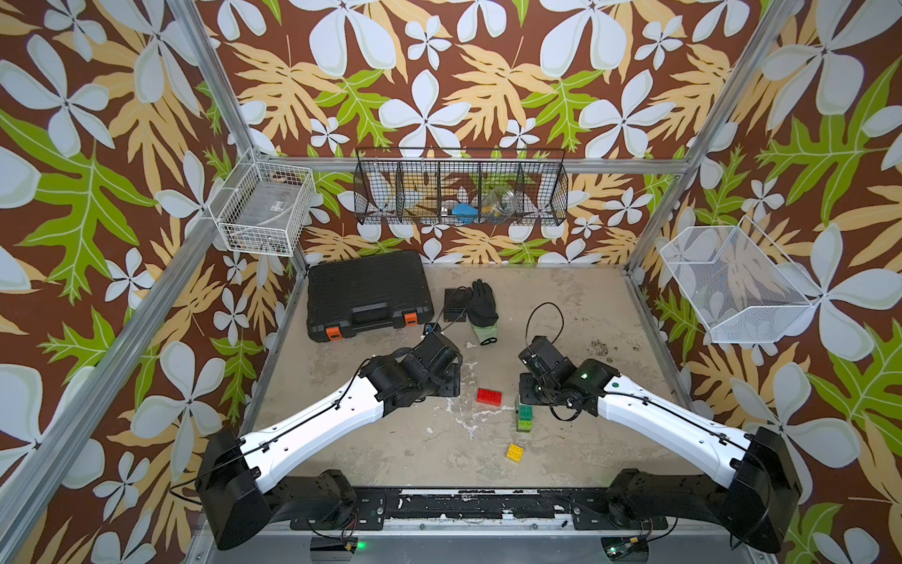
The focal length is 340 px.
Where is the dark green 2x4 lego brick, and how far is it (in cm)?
(526, 412), 84.5 cm
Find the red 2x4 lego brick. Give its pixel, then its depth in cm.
(483, 396), 90.8 cm
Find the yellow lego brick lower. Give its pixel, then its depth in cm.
(516, 453), 81.9 cm
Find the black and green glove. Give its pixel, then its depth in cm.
(482, 315), 107.9 cm
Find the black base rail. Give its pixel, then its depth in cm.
(577, 513), 75.2 cm
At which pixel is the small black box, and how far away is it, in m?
(455, 305), 1.061 m
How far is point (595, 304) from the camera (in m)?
1.13
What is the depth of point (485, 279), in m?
1.19
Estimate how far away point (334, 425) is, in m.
0.46
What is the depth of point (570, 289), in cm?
116.5
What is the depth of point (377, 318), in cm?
102.5
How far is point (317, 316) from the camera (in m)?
1.00
